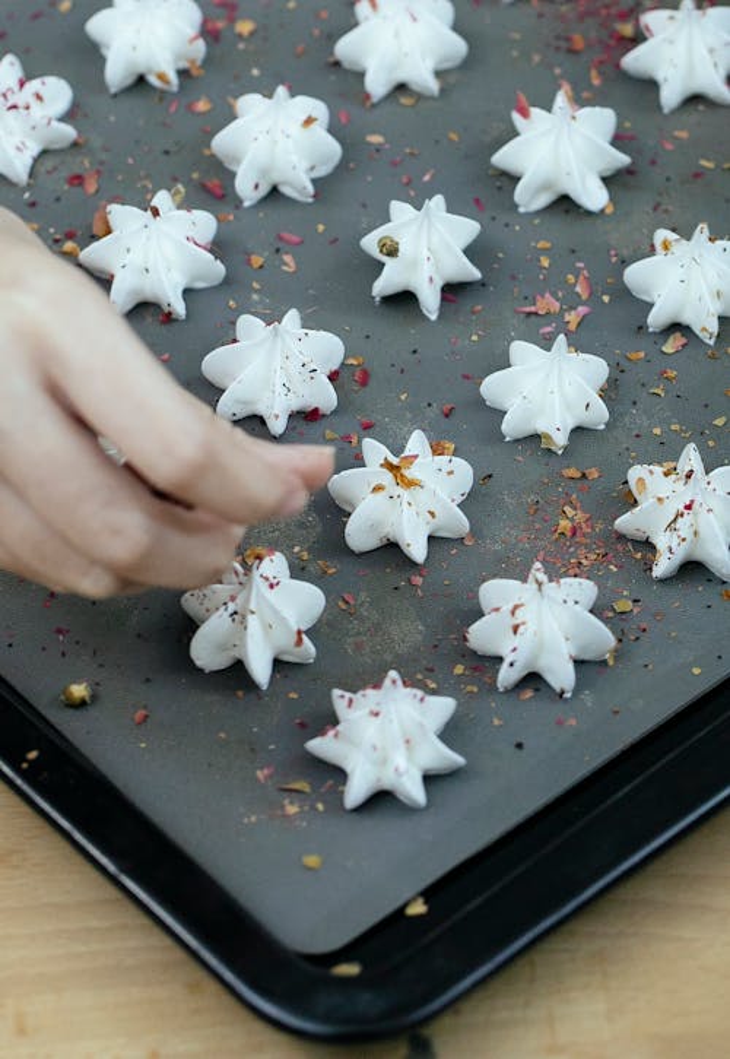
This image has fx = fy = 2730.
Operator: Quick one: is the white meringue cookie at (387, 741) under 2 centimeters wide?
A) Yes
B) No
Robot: B) No
